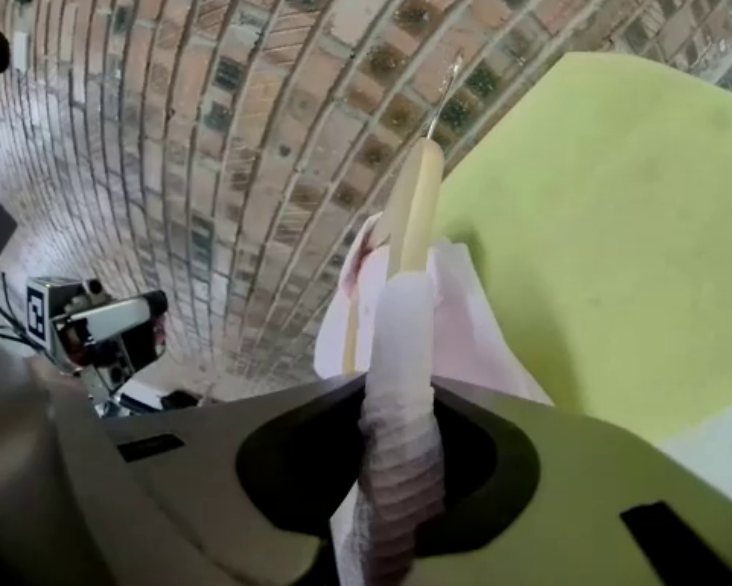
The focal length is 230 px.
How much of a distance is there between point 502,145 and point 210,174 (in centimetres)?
47.0

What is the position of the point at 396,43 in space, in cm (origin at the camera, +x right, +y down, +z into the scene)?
(2.5, -29.4, 17.8)

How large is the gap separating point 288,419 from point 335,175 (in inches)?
13.81

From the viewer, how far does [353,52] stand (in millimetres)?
191

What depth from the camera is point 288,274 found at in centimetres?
55.1

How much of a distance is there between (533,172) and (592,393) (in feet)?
0.693

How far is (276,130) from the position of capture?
0.280m

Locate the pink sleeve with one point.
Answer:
(471,331)

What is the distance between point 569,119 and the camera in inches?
5.43

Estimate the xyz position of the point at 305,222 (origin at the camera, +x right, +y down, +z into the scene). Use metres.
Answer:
(-0.118, -0.130, 0.421)

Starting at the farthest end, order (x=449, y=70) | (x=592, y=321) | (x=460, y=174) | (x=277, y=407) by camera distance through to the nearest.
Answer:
1. (x=460, y=174)
2. (x=449, y=70)
3. (x=592, y=321)
4. (x=277, y=407)

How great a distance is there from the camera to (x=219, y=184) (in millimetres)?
358

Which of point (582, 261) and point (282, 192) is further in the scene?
point (282, 192)

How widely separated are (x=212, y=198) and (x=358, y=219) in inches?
11.28

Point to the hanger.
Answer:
[416, 210]

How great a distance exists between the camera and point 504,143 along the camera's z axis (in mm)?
223

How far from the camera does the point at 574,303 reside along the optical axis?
13.1cm

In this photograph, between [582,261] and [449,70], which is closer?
[582,261]

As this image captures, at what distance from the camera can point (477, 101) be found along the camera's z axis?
220mm
